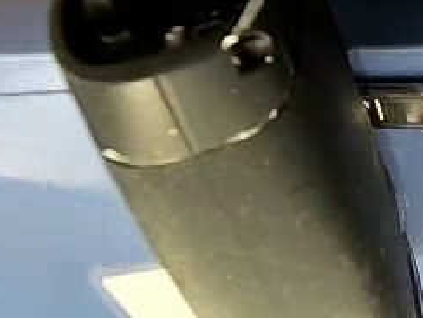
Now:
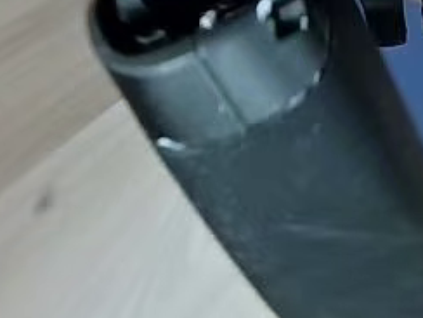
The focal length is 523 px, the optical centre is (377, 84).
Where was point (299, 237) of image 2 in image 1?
moved
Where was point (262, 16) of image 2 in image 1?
moved
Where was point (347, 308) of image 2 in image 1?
moved
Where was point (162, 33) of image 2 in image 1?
on the gripper
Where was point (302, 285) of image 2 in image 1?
on the gripper
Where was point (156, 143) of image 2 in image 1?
on the gripper
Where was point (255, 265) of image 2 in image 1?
on the gripper
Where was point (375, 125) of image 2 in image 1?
on the gripper
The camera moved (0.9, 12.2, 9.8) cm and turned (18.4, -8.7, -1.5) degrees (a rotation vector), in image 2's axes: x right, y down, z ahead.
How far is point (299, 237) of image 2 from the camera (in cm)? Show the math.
Same point in image 1: it moved, so can't triangulate
Depth ≈ 6.6 cm
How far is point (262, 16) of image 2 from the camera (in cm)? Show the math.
Same point in image 1: it moved, so can't triangulate
Depth ≈ 5.6 cm
